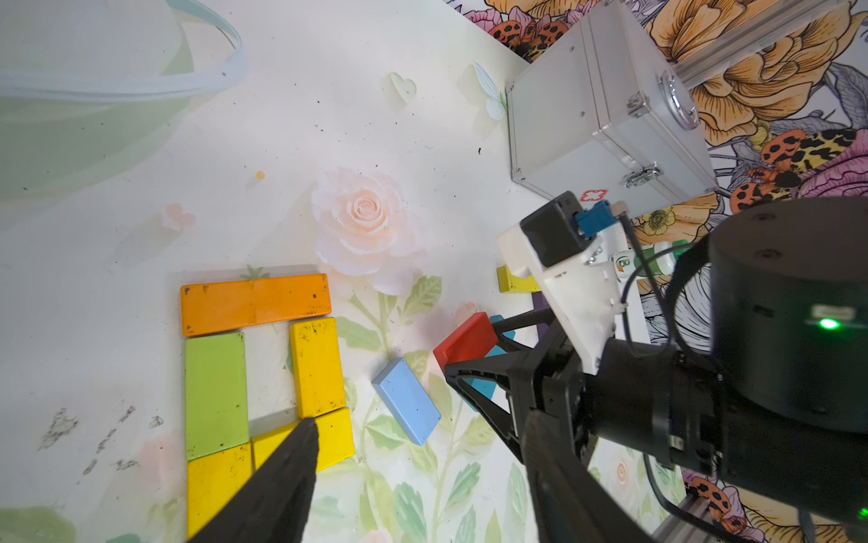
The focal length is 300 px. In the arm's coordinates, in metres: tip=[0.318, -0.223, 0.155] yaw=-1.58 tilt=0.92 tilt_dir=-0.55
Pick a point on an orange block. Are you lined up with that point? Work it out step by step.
Orange block: pixel (254, 304)
Spot straight below the gripper: (311, 395)
Gap right in the image ≈ -0.040 m
Gap up in the image ≈ 0.054 m
Image right, in the arm's axes = (cos(yaw), sin(yaw)) = (cos(-1.58), sin(-1.58)) = (-0.009, -1.000)
Image up, in the arm's axes = (-sin(yaw), cos(yaw)) = (1.000, -0.009)
Move = gap right * image right + gap up * image up = -0.040 * (-0.009, -1.000) + 0.054 * (1.000, -0.009) = (0.054, 0.040) m
Goal = tip + move = (0.318, -0.223) + (0.054, 0.040) = (0.372, -0.183) m
Distance to move = sqrt(0.054^2 + 0.040^2) = 0.067 m
Lined up (within 0.02 m)? 0.067 >= 0.02, so no
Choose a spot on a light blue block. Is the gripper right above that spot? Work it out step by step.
Light blue block: pixel (405, 399)
Spot straight below the gripper: (311, 395)
Gap right in the image ≈ 0.073 m
Gap up in the image ≈ -0.007 m
Image right, in the arm's axes = (cos(yaw), sin(yaw)) = (cos(-1.58), sin(-1.58)) = (-0.009, -1.000)
Image up, in the arm's axes = (-sin(yaw), cos(yaw)) = (1.000, -0.009)
Move = gap right * image right + gap up * image up = 0.073 * (-0.009, -1.000) + (-0.007) * (1.000, -0.009) = (-0.008, -0.073) m
Goal = tip + move = (0.318, -0.223) + (-0.008, -0.073) = (0.310, -0.296) m
Distance to move = sqrt((-0.008)^2 + (-0.073)^2) = 0.073 m
Lined up (within 0.02 m)? 0.073 >= 0.02, so no
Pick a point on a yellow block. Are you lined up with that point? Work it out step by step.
Yellow block: pixel (317, 367)
Spot straight below the gripper: (311, 395)
Gap right in the image ≈ 0.003 m
Gap up in the image ≈ 0.016 m
Image right, in the arm's axes = (cos(yaw), sin(yaw)) = (cos(-1.58), sin(-1.58)) = (-0.009, -1.000)
Image up, in the arm's axes = (-sin(yaw), cos(yaw)) = (1.000, -0.009)
Move = gap right * image right + gap up * image up = 0.003 * (-0.009, -1.000) + 0.016 * (1.000, -0.009) = (0.016, -0.003) m
Goal = tip + move = (0.318, -0.223) + (0.016, -0.003) = (0.334, -0.226) m
Distance to move = sqrt(0.016^2 + (-0.003)^2) = 0.016 m
Lined up (within 0.02 m)? 0.016 < 0.02, so yes
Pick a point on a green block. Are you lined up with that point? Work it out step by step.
Green block: pixel (215, 394)
Spot straight below the gripper: (311, 395)
Gap right in the image ≈ -0.054 m
Gap up in the image ≈ 0.004 m
Image right, in the arm's axes = (cos(yaw), sin(yaw)) = (cos(-1.58), sin(-1.58)) = (-0.009, -1.000)
Image up, in the arm's axes = (-sin(yaw), cos(yaw)) = (1.000, -0.009)
Move = gap right * image right + gap up * image up = -0.054 * (-0.009, -1.000) + 0.004 * (1.000, -0.009) = (0.004, 0.054) m
Goal = tip + move = (0.318, -0.223) + (0.004, 0.054) = (0.322, -0.169) m
Distance to move = sqrt(0.004^2 + 0.054^2) = 0.054 m
Lined up (within 0.02 m)? 0.054 >= 0.02, so no
